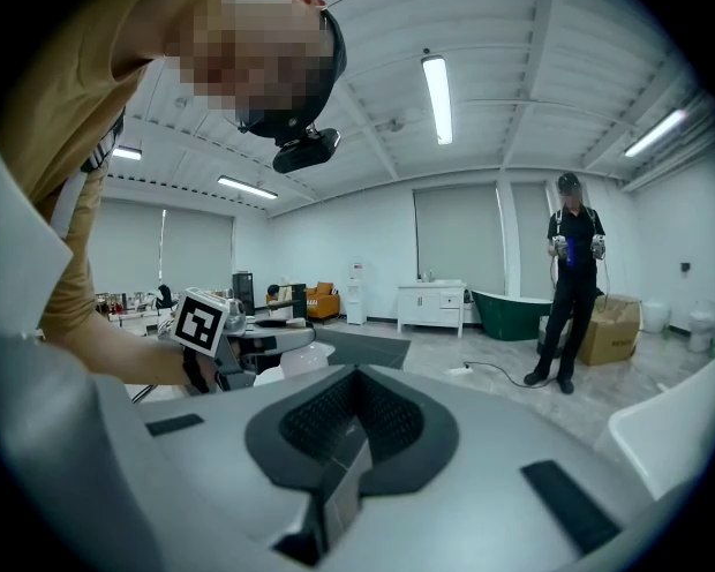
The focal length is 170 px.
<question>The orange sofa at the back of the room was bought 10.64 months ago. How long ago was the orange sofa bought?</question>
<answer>10.64 months ago</answer>
<question>Camera distance of the green bathtub at 511,311 in meters?</question>
<answer>~1.80 m</answer>
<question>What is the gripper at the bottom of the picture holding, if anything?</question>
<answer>Nothing that can be seen</answer>
<question>What depth does the camera see the point at 439,309 at in meters?</question>
<answer>~2.38 m</answer>
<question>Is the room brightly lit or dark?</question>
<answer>Bright</answer>
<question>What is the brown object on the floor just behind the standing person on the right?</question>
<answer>A cardboard box</answer>
